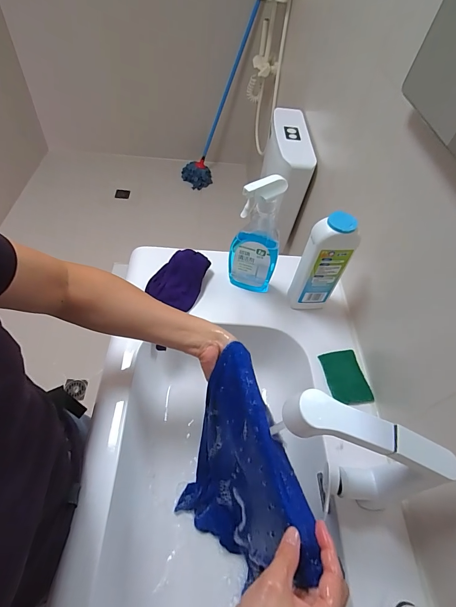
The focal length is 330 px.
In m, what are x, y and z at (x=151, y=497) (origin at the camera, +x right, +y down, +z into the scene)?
(-0.135, 0.340, 0.583)

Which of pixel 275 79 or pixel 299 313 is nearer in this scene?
pixel 299 313

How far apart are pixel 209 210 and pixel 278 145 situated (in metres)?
1.338

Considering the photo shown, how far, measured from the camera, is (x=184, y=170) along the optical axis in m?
2.275

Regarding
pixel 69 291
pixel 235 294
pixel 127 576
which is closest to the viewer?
pixel 69 291

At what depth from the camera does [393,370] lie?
24.18 inches

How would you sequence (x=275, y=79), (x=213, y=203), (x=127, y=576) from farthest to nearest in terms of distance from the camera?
(x=213, y=203) > (x=275, y=79) > (x=127, y=576)

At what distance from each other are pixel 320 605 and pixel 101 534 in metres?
0.414

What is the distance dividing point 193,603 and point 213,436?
23.4 cm

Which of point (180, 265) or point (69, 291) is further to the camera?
point (180, 265)

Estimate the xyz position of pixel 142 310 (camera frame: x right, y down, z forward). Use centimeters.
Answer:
(-12.6, 0.9, 48.1)

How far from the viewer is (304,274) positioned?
2.091 ft

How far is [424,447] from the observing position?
0.362m

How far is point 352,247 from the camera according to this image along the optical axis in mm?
572

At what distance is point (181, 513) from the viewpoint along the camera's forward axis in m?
0.576

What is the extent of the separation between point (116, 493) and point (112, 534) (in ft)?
0.191

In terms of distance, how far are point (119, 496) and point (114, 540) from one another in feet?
0.204

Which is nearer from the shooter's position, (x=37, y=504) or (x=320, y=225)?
(x=37, y=504)

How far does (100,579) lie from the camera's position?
0.514 m

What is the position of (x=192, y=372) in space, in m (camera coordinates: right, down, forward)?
(-0.080, 0.151, 0.734)

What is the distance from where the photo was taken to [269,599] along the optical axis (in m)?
0.279

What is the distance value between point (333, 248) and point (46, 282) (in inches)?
17.28

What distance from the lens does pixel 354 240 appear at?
22.11 inches
